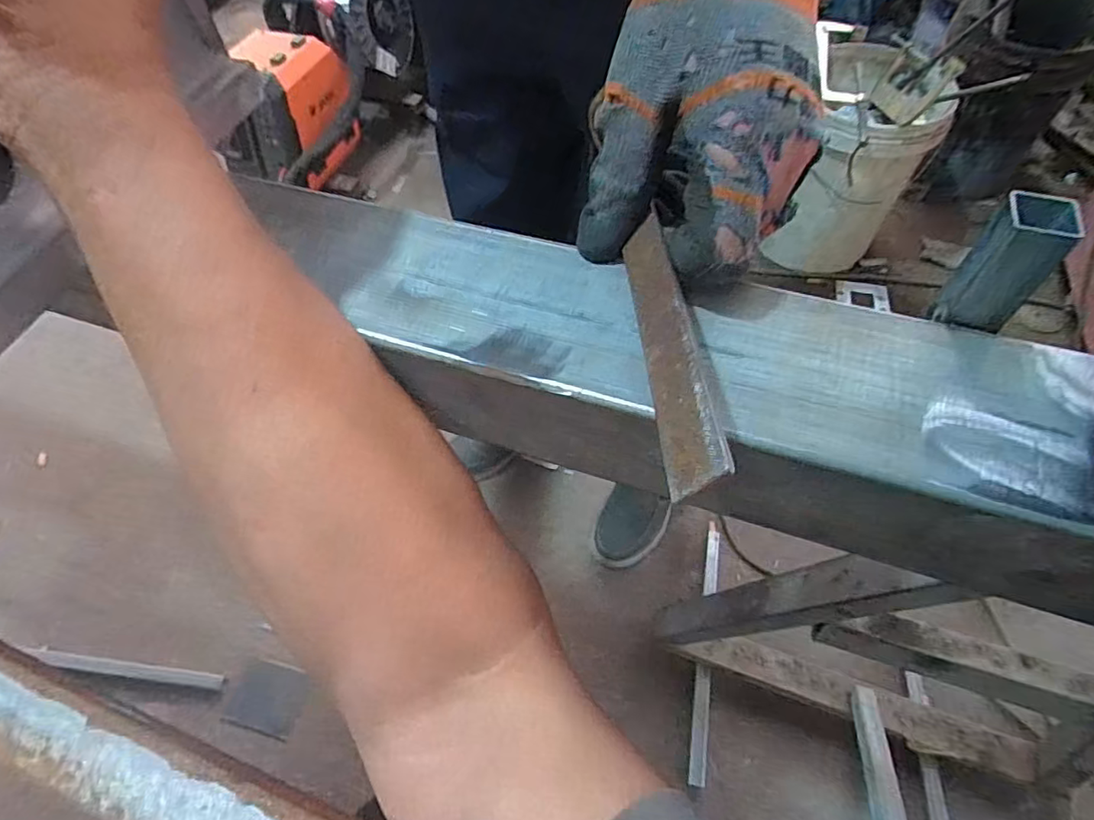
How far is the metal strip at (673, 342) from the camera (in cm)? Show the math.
Edge pixels: (650, 212), (703, 490)
True size ≈ 9.3 cm
Size in the image = √((703 − 650)² + (490 − 212)²) = 283 px
Focal length ≈ 600 px
Distance = focal length × true size ÷ size in the image = 600 × 9.3 ÷ 283 = 19.7 cm
